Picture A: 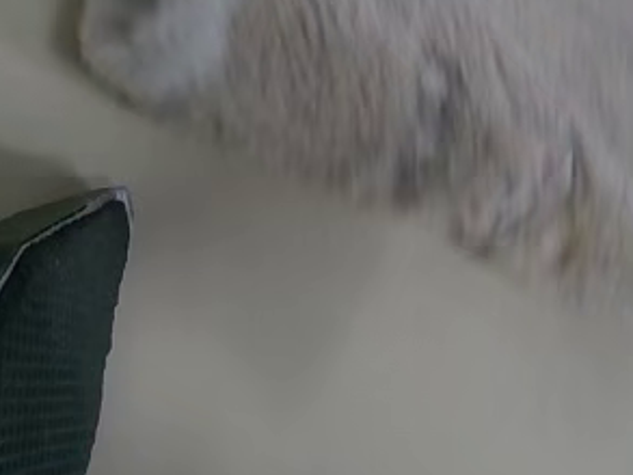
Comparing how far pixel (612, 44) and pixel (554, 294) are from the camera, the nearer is pixel (554, 294).
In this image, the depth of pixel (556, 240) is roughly 152 millimeters.
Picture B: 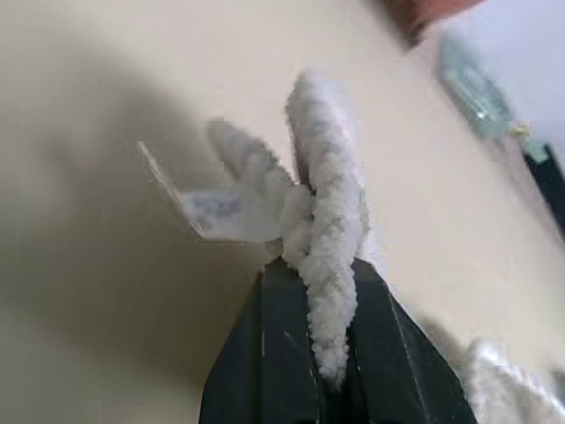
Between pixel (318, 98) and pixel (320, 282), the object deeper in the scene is pixel (318, 98).
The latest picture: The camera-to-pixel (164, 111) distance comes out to 168 millimeters.
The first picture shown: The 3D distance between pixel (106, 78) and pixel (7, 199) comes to 19 millimeters.
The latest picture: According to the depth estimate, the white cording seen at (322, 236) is 78 millimeters from the camera.
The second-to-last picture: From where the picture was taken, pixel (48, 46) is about 99 millimeters away.
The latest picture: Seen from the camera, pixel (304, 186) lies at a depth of 96 millimeters.
